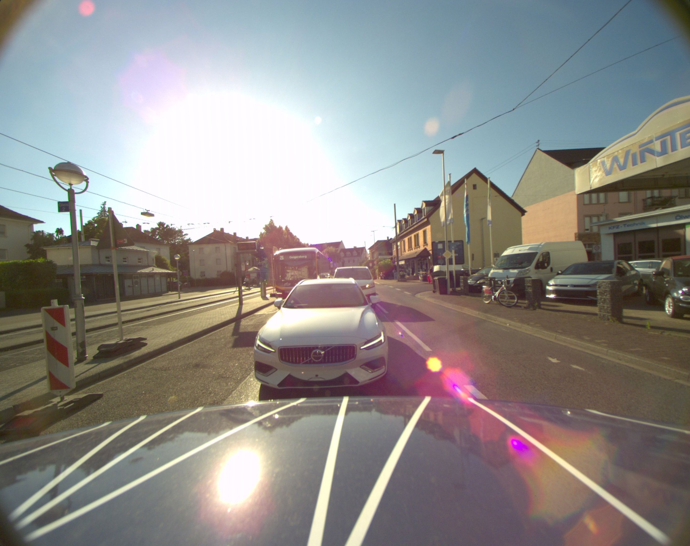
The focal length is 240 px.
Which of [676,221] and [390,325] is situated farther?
[676,221]

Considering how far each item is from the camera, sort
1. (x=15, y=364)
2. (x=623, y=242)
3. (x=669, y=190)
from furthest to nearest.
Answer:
(x=623, y=242) > (x=669, y=190) > (x=15, y=364)

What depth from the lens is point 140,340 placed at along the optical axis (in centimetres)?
665

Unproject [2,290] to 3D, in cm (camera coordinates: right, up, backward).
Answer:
(-2655, -117, -1871)

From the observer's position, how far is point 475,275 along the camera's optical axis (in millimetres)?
14746

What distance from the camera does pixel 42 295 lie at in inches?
720

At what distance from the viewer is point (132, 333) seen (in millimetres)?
8125

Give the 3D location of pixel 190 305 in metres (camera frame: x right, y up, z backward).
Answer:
(-9.94, -1.88, -15.47)

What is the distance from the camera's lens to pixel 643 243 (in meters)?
16.8

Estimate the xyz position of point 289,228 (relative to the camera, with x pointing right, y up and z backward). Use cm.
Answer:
(-1594, 1327, -6824)

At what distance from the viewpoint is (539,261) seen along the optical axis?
34.5 feet

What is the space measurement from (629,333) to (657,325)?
4.74ft

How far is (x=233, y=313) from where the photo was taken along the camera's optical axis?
10477 millimetres

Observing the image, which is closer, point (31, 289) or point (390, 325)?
point (390, 325)

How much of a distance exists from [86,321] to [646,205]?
52861 millimetres

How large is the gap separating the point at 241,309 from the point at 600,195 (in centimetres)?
1419

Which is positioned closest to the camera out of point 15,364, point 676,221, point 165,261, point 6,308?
point 15,364

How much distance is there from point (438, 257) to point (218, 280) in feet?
138

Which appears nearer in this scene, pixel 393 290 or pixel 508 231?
pixel 393 290

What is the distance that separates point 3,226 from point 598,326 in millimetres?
53273

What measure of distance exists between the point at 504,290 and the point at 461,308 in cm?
163

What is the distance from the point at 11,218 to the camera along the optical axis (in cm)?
2924

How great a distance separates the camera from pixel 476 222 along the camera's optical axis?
28935mm
